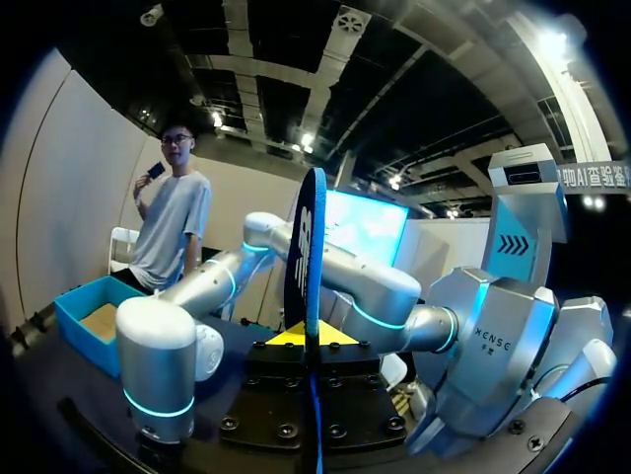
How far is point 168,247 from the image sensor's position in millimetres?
878

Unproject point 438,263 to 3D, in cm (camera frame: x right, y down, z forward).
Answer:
(170.6, 29.0, 248.4)

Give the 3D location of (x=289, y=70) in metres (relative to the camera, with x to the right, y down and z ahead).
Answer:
(-0.491, -3.464, 3.147)

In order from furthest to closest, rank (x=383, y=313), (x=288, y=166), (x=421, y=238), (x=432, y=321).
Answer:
(x=288, y=166) → (x=421, y=238) → (x=432, y=321) → (x=383, y=313)

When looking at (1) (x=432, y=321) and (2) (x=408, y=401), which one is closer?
(1) (x=432, y=321)

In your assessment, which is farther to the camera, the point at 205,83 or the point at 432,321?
the point at 205,83

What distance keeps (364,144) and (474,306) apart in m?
5.646

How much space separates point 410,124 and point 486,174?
8.444ft

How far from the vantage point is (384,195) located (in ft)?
22.301

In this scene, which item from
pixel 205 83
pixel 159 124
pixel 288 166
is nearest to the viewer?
pixel 205 83

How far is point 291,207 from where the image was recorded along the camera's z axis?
7.753 feet

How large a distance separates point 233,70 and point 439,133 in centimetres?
486.4

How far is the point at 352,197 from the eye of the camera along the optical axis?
1892 millimetres

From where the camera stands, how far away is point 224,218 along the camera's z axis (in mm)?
2238

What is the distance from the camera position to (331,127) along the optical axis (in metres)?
4.904

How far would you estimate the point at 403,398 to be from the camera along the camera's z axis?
5.353 feet

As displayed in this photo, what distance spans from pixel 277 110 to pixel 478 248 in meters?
5.325

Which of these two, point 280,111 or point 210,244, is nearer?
point 210,244

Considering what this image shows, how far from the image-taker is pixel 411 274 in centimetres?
242.3

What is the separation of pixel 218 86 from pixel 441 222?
5.856 meters

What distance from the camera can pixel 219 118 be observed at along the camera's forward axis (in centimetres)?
535.0

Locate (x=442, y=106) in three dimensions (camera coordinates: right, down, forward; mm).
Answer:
(2478, -2616, 2808)

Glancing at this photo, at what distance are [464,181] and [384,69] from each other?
13.383 ft
